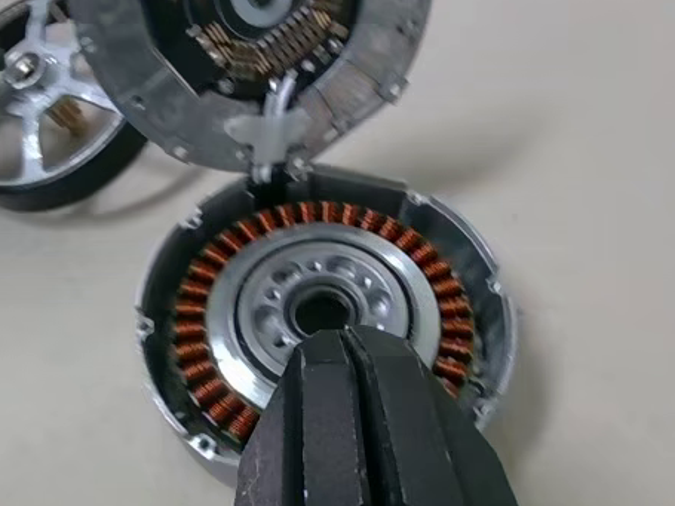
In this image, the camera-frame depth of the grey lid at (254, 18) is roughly 6.0 in.
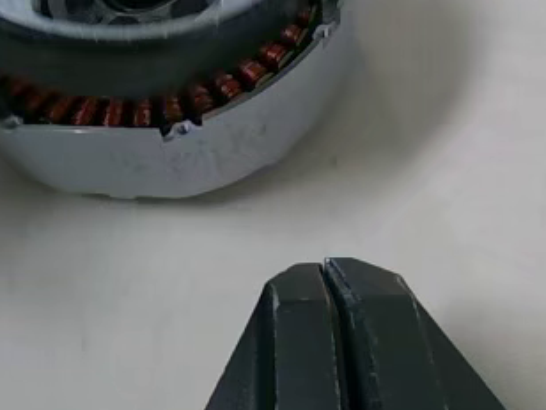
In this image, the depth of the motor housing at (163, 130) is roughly 5.4 in.
